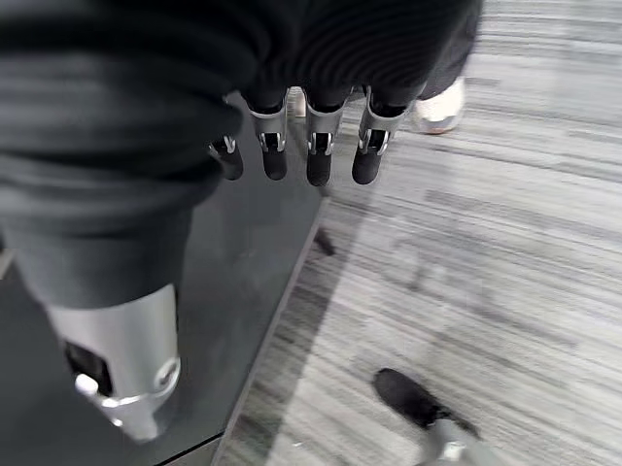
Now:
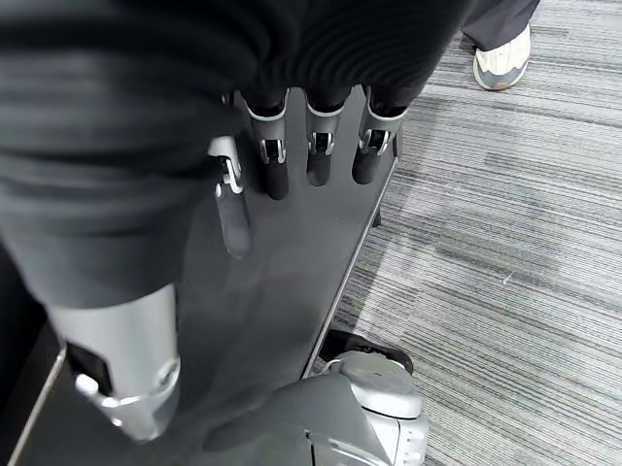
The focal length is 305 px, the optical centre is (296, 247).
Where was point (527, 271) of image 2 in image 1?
[462, 298]
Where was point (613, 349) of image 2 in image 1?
[542, 373]
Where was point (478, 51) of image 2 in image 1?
[418, 101]
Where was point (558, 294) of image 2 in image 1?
[490, 321]
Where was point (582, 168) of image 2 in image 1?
[510, 204]
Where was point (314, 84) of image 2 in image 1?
on the gripper
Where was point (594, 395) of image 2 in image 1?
[526, 417]
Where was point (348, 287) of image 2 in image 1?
[304, 314]
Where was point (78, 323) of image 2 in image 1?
on the gripper
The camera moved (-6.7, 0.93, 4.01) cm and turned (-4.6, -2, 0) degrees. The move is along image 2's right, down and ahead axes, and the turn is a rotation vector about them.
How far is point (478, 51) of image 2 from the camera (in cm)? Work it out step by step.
In image 1: (418, 101)
Lens distortion: small
Corrected for the turn = (418, 101) rotated by (4.6, 2, 0) degrees = (436, 67)
Disparity in x = 436 - 478 = -42 px
Pixels from centre = 436 - 296 = 140 px
Depth = (focal length * move right - pixels from centre * move ahead) / disparity = (305 * (-6.7) - 140 * 4.01) / (-42) = (-2043.5 - 561.4) / (-42) = -2604.9 / (-42) = 62.0 cm
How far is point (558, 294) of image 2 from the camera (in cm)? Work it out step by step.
In image 1: (490, 321)
Lens distortion: small
Corrected for the turn = (490, 321) rotated by (4.6, 2, 0) degrees = (502, 297)
Disparity in x = 502 - 558 = -56 px
Pixels from centre = 502 - 296 = 206 px
Depth = (focal length * move right - pixels from centre * move ahead) / disparity = (305 * (-6.7) - 206 * 4.01) / (-56) = (-2043.5 - 826.06) / (-56) = -2869.56 / (-56) = 51.2 cm
